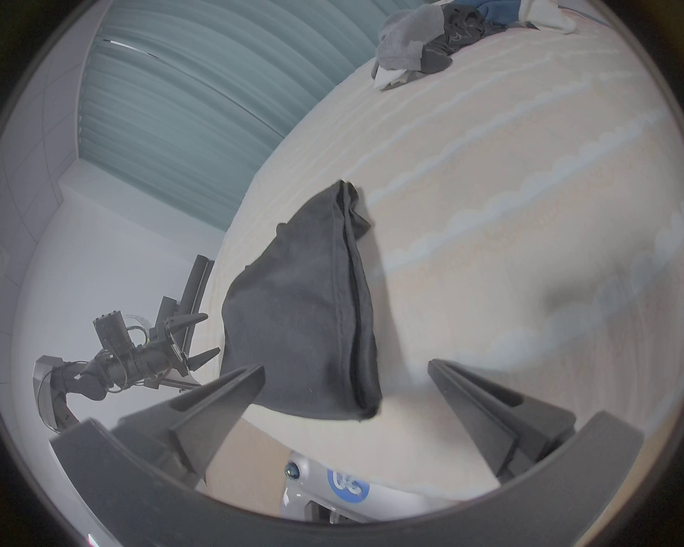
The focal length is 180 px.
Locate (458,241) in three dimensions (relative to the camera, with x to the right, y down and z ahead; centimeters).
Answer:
(6.9, -2.0, 9.8)

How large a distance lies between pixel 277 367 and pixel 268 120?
1.73 metres

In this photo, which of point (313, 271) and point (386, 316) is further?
point (313, 271)

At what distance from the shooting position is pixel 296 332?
145 mm

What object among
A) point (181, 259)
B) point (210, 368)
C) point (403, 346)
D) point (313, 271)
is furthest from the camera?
point (181, 259)

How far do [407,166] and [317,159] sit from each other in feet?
0.81

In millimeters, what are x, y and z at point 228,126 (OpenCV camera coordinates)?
(-950, -1235, 1136)

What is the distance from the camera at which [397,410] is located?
0.279 feet

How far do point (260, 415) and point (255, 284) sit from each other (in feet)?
0.53

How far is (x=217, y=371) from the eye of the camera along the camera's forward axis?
0.31 m

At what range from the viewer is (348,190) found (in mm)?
177

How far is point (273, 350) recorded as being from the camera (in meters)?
0.16

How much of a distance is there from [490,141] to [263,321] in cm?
26.3

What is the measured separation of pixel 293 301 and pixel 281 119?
165.4cm

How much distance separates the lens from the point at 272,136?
1.27m

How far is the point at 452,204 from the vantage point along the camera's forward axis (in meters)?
0.11

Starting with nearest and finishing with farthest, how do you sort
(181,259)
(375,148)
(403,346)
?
(403,346) → (375,148) → (181,259)

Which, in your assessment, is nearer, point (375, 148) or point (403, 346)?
point (403, 346)

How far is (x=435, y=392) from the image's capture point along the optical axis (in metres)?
0.08

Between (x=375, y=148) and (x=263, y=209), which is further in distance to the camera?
(x=263, y=209)

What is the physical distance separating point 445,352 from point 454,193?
0.10 meters

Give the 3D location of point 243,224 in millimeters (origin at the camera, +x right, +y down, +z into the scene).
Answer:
(-377, -190, 646)

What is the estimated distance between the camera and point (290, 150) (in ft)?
2.02
